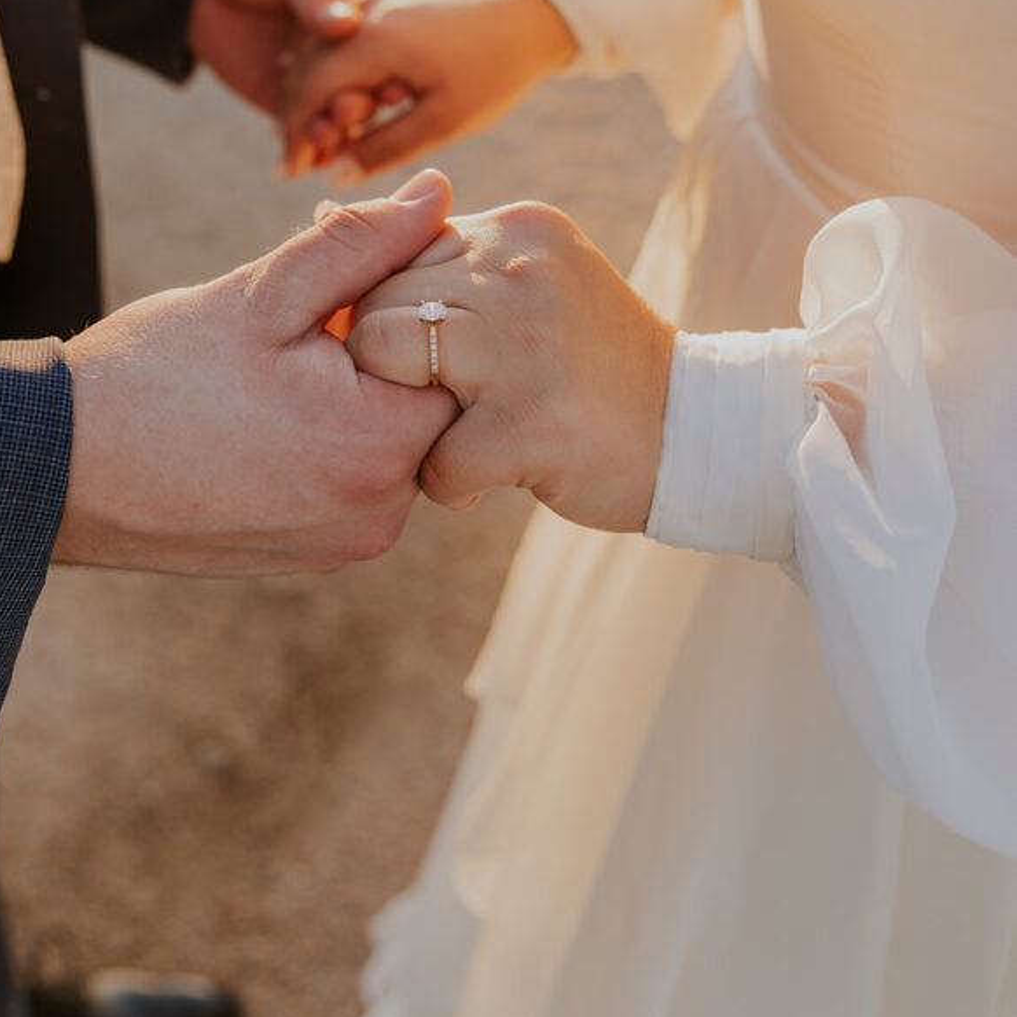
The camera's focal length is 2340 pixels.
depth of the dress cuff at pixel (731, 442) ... 0.871 metres
